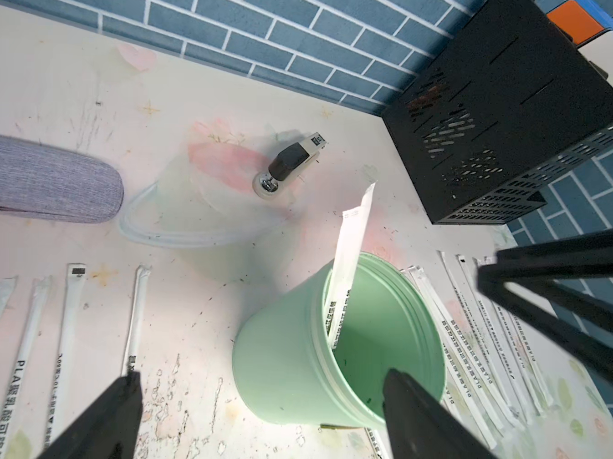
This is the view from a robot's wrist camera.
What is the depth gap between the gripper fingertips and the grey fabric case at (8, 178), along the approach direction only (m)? Approx. 0.18m.
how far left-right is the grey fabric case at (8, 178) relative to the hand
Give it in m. Left 0.21m.
